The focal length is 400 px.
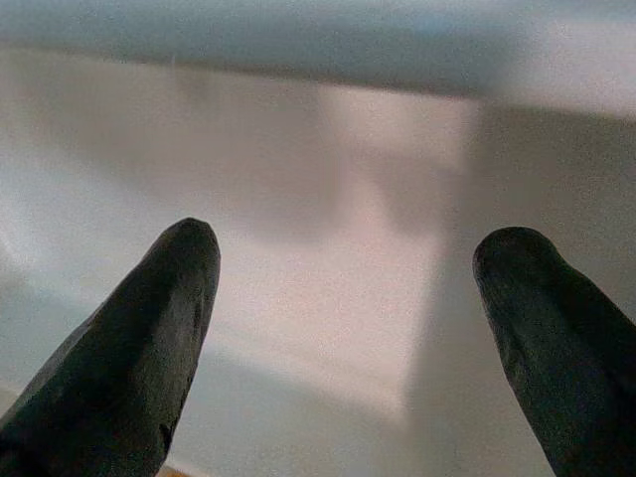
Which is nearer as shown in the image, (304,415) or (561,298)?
(561,298)

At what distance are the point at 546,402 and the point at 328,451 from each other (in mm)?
141

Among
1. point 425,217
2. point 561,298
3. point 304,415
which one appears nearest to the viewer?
point 561,298

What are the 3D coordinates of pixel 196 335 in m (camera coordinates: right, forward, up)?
(-0.024, 0.081, -0.021)

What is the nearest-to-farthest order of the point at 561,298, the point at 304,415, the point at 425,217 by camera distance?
the point at 561,298 < the point at 425,217 < the point at 304,415

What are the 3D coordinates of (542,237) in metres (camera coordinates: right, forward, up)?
(0.051, 0.089, -0.001)

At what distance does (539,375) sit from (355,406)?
0.145 meters

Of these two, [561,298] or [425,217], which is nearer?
[561,298]

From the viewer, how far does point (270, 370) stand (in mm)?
210

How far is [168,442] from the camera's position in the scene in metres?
0.069

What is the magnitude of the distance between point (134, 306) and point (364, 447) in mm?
160

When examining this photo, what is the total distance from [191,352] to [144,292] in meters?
0.017

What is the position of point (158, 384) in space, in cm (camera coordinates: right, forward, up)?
(-2.5, 6.4, -2.4)

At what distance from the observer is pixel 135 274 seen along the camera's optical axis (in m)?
0.073

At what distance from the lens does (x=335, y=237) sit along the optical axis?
0.163 metres

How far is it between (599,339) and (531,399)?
0.019 metres

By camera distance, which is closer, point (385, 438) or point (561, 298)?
point (561, 298)

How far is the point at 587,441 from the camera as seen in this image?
61 millimetres

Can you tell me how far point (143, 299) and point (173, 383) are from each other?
0.052 feet

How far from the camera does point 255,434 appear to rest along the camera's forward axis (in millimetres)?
190

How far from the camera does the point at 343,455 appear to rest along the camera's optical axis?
0.605 feet

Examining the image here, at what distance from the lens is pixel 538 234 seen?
0.089 m

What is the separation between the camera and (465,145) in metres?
0.120
